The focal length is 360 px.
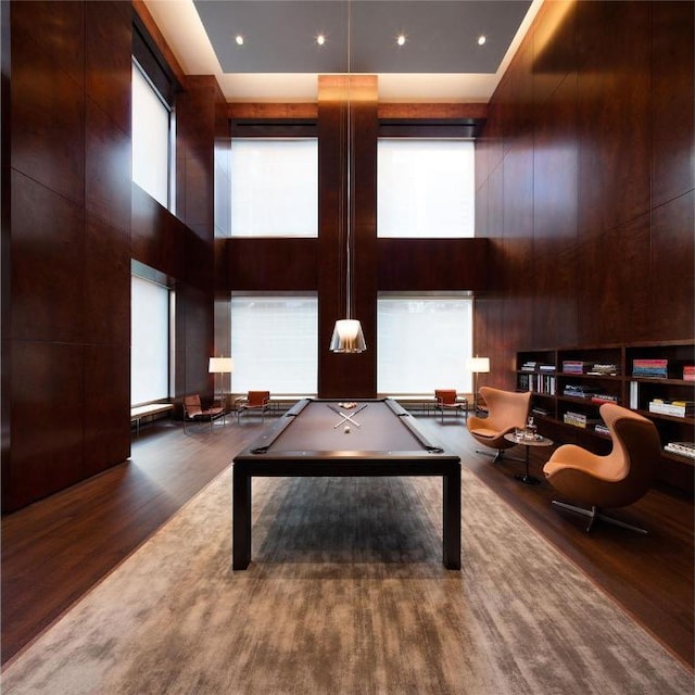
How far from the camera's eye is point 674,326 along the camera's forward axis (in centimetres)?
346

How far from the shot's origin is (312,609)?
1997 millimetres

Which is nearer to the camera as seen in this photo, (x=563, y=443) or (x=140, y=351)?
(x=563, y=443)

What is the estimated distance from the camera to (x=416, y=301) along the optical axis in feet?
29.1

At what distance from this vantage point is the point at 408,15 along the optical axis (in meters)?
5.53

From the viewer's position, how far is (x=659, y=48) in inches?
143

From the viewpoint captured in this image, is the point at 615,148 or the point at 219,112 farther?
the point at 219,112

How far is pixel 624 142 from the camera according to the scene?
407 centimetres

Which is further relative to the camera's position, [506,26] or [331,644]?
[506,26]

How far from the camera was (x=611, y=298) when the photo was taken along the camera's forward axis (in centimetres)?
430

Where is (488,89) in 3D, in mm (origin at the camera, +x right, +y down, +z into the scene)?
(3030, -5558, 7805)

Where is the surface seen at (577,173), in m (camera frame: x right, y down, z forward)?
(3.09, -2.35, 4.88)

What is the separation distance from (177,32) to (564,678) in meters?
9.40

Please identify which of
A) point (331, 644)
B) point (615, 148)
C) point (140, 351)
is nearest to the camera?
point (331, 644)

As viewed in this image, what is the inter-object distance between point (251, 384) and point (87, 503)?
535 centimetres

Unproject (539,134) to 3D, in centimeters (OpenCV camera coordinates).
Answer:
(312, -347, 589)

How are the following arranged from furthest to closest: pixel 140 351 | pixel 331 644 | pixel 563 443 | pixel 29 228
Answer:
pixel 140 351, pixel 563 443, pixel 29 228, pixel 331 644

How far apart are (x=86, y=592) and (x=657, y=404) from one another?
4.89 metres

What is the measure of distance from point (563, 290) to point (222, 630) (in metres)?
5.58

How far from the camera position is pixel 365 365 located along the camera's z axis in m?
7.42

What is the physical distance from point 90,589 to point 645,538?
12.7 ft

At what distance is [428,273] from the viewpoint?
326 inches

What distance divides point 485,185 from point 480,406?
4861mm
